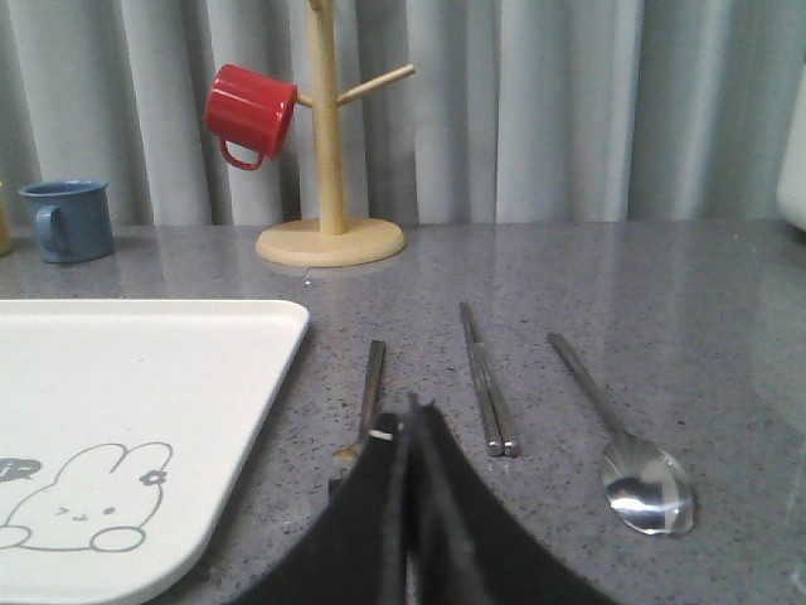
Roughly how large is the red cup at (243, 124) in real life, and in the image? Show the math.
Real size ≈ 9.4 cm
Endpoints: (231, 162), (260, 74)
Size in pixels = √((260 − 231)² + (162 − 74)²) = 93 px
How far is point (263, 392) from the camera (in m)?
0.345
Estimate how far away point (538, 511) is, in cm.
25.2
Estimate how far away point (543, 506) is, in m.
0.255
